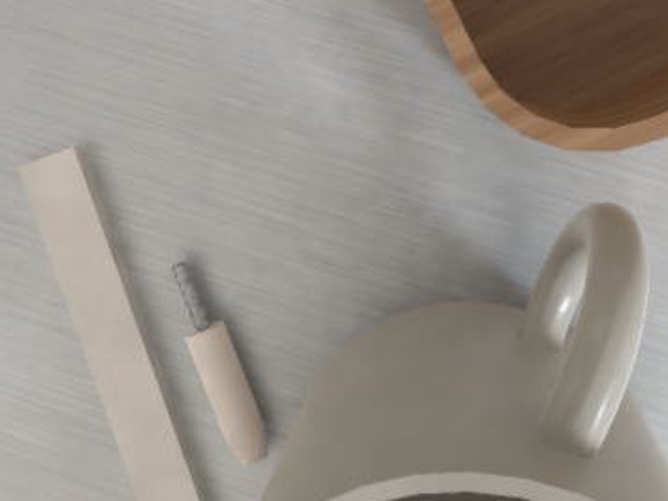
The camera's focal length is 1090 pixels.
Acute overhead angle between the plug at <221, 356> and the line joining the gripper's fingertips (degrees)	68
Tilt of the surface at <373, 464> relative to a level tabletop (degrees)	90
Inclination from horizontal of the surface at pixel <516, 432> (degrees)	90
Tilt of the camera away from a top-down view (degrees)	12
